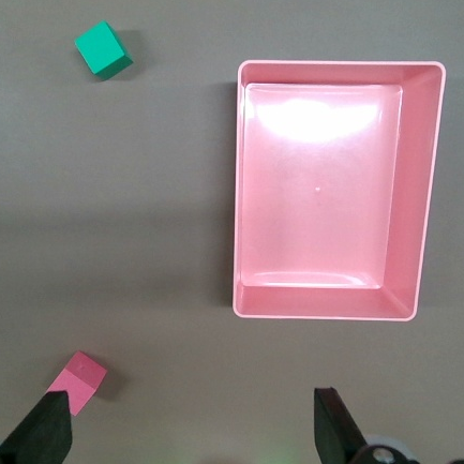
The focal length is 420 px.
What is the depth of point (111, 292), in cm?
66.3
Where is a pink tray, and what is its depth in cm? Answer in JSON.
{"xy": [338, 135], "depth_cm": 59.3}
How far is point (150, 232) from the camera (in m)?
0.64
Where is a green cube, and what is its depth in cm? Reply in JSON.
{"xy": [106, 57], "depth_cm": 53.6}
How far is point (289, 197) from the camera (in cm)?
61.7
